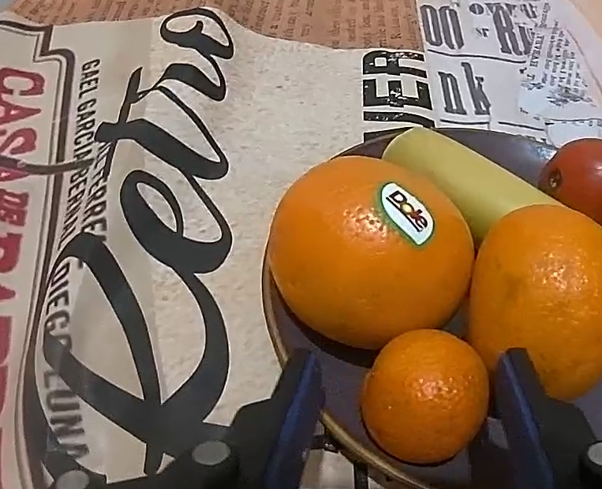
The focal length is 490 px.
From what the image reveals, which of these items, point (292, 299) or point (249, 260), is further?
point (249, 260)

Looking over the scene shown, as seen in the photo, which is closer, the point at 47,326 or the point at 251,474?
the point at 251,474

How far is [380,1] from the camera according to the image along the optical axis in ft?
1.10

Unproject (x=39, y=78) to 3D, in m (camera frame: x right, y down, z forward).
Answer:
(-0.177, -0.103, 0.271)

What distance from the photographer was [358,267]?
129mm

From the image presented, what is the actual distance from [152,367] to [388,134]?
16.9 cm

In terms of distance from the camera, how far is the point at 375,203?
131 millimetres

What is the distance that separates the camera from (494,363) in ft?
0.40

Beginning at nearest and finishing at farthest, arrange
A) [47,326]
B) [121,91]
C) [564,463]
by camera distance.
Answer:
[564,463] < [47,326] < [121,91]

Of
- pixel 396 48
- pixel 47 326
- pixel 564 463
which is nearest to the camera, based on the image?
pixel 564 463

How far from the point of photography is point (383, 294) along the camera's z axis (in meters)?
0.13

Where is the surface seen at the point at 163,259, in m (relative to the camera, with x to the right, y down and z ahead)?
(-0.058, 0.006, 0.198)

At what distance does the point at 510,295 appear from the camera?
120 millimetres

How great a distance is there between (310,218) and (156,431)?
8.9 cm

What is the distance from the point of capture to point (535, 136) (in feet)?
0.85

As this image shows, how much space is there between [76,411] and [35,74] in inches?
8.81

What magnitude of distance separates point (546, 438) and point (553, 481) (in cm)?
1.1

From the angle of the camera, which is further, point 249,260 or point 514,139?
point 514,139

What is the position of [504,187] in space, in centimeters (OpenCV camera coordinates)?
(7.9, -2.3, 17.7)

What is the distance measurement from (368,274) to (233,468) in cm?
6.7

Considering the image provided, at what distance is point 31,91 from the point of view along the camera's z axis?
0.26 meters

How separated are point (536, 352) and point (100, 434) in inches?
5.66

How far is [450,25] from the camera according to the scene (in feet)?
1.07
